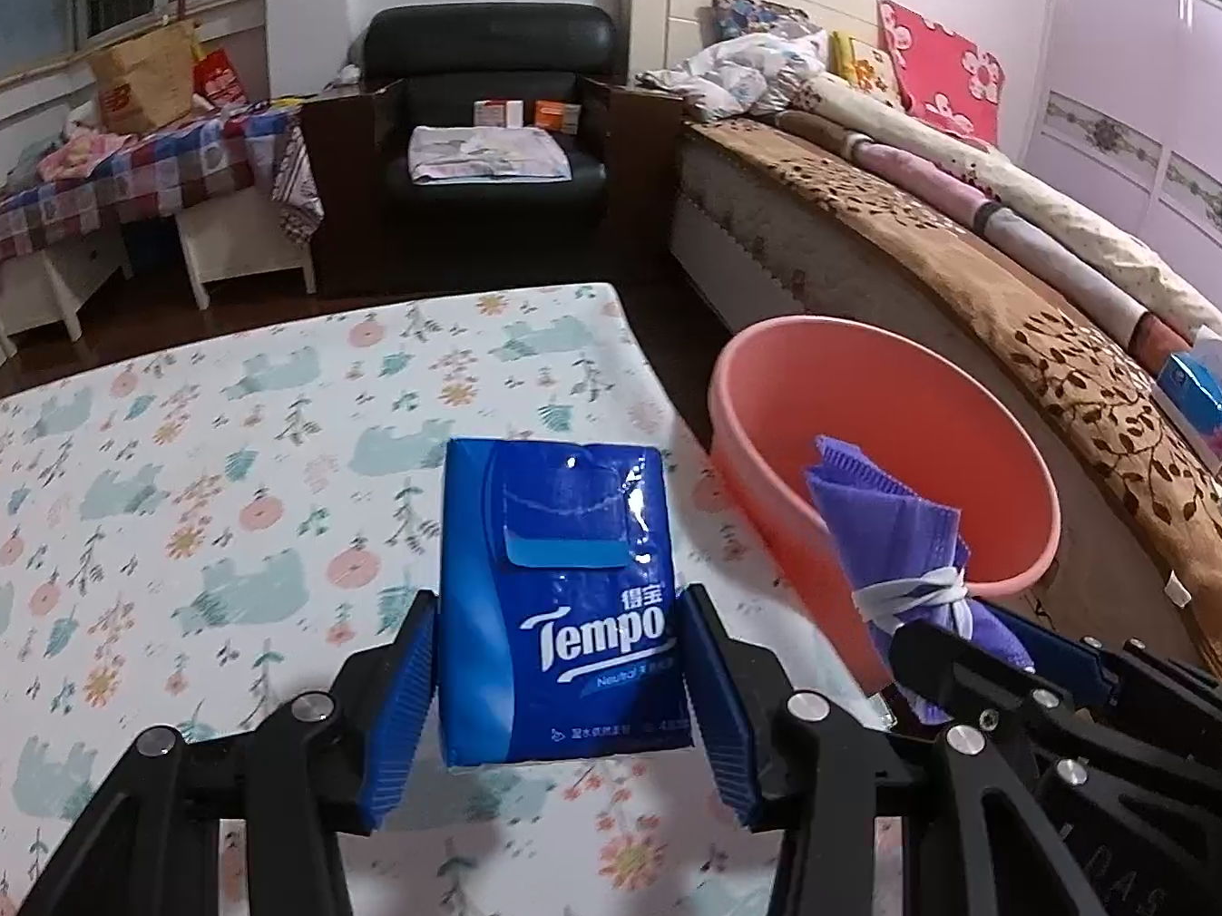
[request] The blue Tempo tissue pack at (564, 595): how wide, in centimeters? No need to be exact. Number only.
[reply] 5
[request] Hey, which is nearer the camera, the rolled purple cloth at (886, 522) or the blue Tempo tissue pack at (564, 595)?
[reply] blue Tempo tissue pack
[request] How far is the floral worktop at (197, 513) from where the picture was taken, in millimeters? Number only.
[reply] 237
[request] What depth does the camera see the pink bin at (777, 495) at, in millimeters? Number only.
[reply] 219
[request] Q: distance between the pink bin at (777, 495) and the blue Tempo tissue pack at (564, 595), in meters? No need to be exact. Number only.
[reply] 0.14
